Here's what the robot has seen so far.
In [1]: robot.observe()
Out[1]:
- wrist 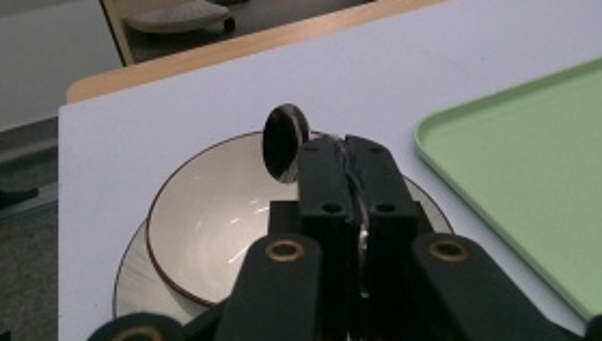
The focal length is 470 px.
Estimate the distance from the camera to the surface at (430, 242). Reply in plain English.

The photo places the surface at (430, 242) at a depth of 76 millimetres.

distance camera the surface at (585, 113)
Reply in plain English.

From the look of it, the surface at (585, 113) is 364 millimetres from the camera.

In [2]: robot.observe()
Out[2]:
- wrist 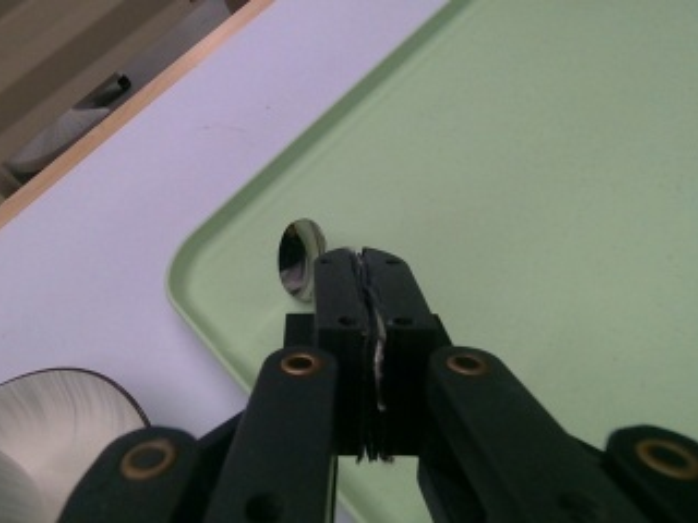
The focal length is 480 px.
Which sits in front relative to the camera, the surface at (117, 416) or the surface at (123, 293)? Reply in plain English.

Weighing the surface at (117, 416) against the surface at (123, 293) for camera distance, the nearer is the surface at (117, 416).

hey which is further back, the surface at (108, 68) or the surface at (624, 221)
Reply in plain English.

From the camera's viewpoint, the farther of the surface at (108, 68) and the surface at (624, 221) is the surface at (108, 68).

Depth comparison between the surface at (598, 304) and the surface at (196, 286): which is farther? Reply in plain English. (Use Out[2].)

When the surface at (598, 304) and the surface at (196, 286) are compared by camera distance, the farther is the surface at (196, 286).

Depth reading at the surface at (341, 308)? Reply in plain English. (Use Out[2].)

The distance between the camera and the surface at (341, 308) comes out to 88 millimetres.

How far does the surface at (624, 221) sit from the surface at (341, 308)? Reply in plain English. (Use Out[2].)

Measured point to point, the surface at (341, 308) and the surface at (624, 221) are 151 millimetres apart.

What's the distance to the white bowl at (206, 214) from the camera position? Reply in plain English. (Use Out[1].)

The distance between the camera and the white bowl at (206, 214) comes out to 247 millimetres.

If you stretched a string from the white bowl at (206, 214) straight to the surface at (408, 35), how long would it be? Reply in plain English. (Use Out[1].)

The real-world distance between the white bowl at (206, 214) and the surface at (408, 35) is approximately 339 millimetres.

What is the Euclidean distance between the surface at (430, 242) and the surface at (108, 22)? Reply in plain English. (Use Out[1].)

Between the surface at (430, 242) and the surface at (108, 22), the distance is 1467 millimetres.

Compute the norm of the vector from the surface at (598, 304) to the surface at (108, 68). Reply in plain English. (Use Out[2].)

The distance separating the surface at (598, 304) and the surface at (108, 68) is roughly 1437 millimetres.

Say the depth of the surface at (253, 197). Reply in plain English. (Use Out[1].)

The distance from the camera to the surface at (253, 197) is 260 millimetres.

